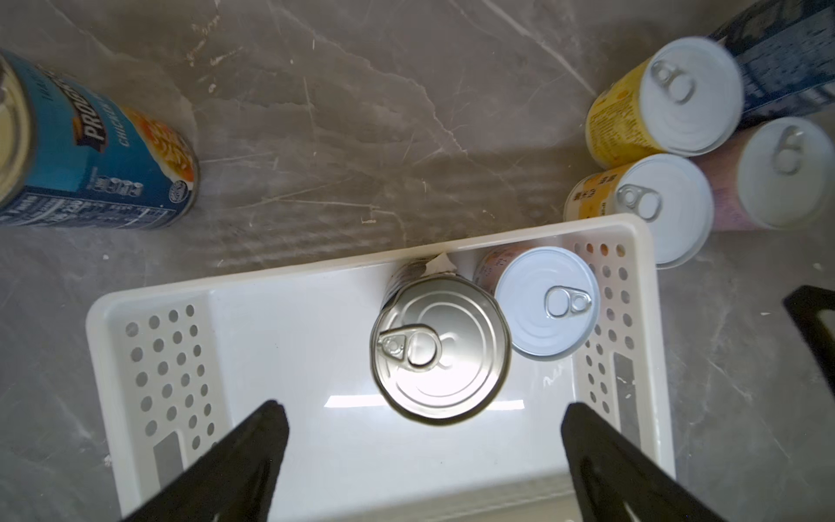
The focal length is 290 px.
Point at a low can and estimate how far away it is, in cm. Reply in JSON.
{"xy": [97, 165], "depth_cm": 16.3}
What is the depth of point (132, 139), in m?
0.183
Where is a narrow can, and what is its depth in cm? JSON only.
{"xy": [671, 107], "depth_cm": 20.3}
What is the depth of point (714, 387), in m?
0.280
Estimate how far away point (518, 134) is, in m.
0.259
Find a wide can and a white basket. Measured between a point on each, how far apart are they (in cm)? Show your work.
Wide can: at (439, 334), depth ≈ 15.2 cm
White basket: at (279, 325), depth ≈ 25.0 cm
Gap in the image plane ≈ 13.2 cm
Depth gap = 25.0 - 15.2 = 9.8 cm
Straight-line distance = √(gap in the image plane² + depth gap²) = √(13.2² + 9.8²) = 16.4 cm
